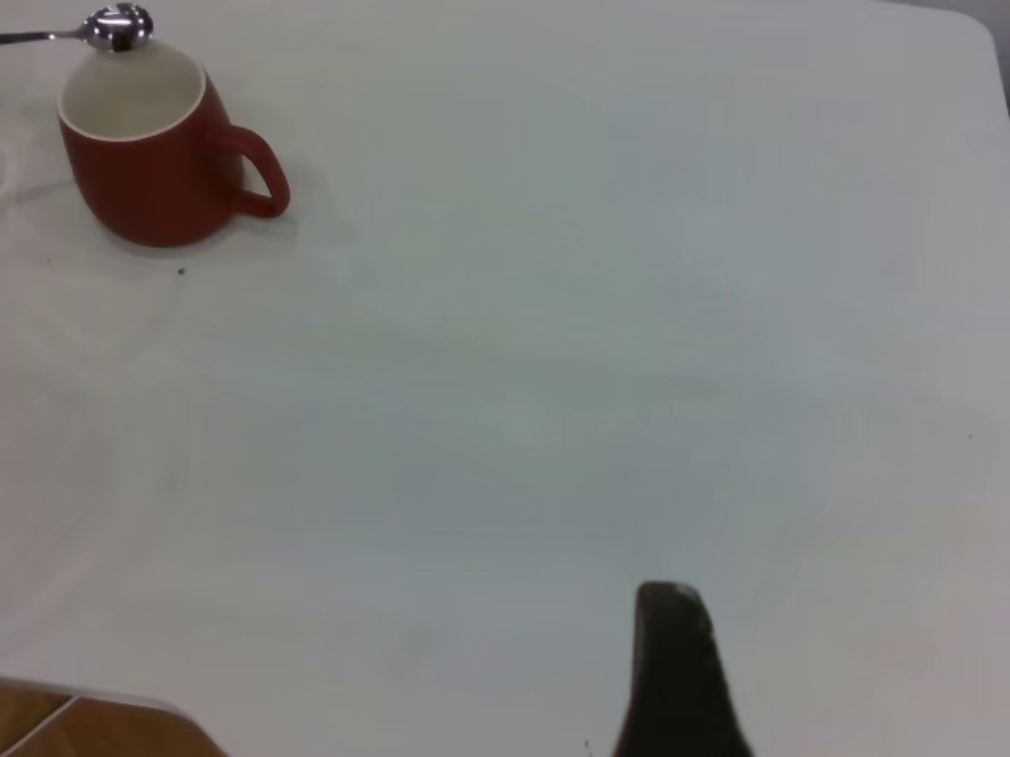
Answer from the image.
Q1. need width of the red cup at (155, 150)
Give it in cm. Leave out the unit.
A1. 8.9

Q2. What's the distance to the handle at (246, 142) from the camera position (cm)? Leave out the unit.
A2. 54.2

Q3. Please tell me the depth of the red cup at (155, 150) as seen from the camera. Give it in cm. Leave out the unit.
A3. 51.4

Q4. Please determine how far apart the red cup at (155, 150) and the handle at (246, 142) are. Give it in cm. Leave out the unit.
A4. 5.1

